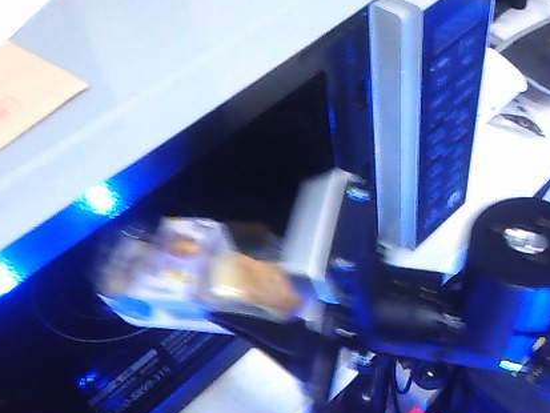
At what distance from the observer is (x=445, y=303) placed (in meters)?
0.36

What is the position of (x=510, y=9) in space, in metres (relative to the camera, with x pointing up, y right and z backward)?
(0.233, 0.280, -0.720)

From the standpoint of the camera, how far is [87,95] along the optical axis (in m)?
0.35

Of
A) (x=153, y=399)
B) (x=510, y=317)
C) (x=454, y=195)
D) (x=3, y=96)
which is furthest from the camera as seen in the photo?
(x=454, y=195)

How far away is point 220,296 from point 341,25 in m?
0.18

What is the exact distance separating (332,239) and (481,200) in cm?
34.3

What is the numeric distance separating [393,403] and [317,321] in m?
0.61

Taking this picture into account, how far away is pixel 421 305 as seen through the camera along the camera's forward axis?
1.174 ft

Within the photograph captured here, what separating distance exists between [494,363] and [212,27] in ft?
0.87

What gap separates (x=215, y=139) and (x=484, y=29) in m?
0.22

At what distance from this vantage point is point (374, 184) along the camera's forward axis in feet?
1.66

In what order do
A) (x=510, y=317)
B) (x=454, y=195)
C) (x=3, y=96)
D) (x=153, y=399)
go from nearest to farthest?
(x=510, y=317) → (x=3, y=96) → (x=153, y=399) → (x=454, y=195)

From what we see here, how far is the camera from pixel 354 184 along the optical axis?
32.0cm

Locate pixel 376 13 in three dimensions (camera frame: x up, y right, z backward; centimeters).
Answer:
(11.9, 6.3, -37.9)

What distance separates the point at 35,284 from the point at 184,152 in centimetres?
28.8

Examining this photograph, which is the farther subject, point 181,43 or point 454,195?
point 454,195

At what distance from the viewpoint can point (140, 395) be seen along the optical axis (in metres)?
0.47

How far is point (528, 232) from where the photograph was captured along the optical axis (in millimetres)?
311

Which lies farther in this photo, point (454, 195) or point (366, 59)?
point (454, 195)

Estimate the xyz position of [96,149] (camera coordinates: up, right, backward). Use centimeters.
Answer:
(2.9, -9.2, -32.1)

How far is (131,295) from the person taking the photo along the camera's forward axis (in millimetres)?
370

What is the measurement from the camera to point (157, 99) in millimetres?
342
